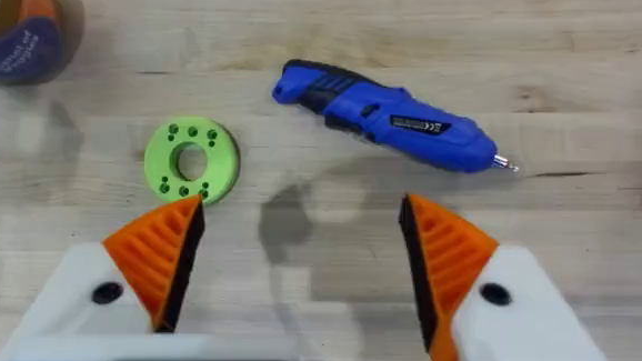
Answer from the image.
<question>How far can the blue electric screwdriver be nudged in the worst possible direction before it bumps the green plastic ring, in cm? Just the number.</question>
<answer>5</answer>
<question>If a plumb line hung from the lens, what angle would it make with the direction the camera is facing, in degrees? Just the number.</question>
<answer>3</answer>
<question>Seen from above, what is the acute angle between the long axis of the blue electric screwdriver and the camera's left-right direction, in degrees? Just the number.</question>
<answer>22</answer>
